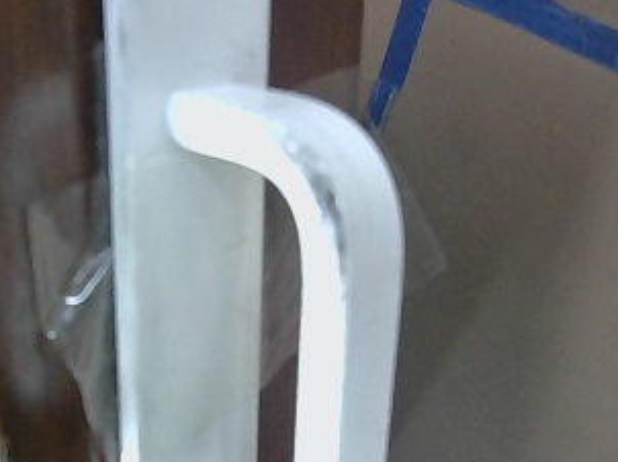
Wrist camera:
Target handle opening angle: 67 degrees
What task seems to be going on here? It looks like the camera has been brought up close to a door handle, perhaps to grab it and open the door.
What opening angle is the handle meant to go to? 67 degrees
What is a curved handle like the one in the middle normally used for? It is normally gripped to pull or push something, such as a door, open or closed.
Please report the distance between the lens and the handle near (348,313). (in inches) Number only. 4.5
Between pixel (172,299) and pixel (490,246), which is nearer the lens? pixel (172,299)
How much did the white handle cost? I can't tell its price from the photo.
